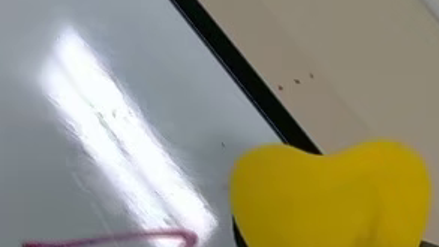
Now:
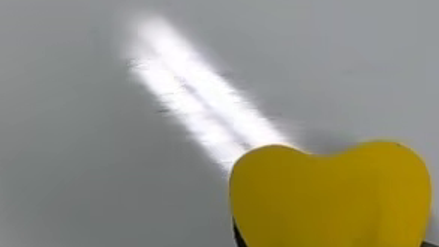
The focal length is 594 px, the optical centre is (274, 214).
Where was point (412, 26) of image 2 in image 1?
[190, 82]
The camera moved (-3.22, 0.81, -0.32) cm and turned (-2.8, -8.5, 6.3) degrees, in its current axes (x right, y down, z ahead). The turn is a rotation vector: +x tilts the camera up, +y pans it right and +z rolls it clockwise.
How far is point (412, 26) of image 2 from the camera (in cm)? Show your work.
Match in image 1: (190, 82)
Lens distortion: small
Corrected for the turn = (190, 82) rotated by (2.8, 8.5, -6.3) degrees = (263, 58)
Parallax in x = 263 - 412 = -149 px
Pixels from centre = 263 - 274 = -11 px
Depth = (focal length × move right - pixels from centre × move ahead) / parallax = (594 × (-3.22) - (-11) × (-0.32)) / (-149) = (-1912.68 - 3.52) / (-149) = -1916.2 / (-149) = 12.9 cm
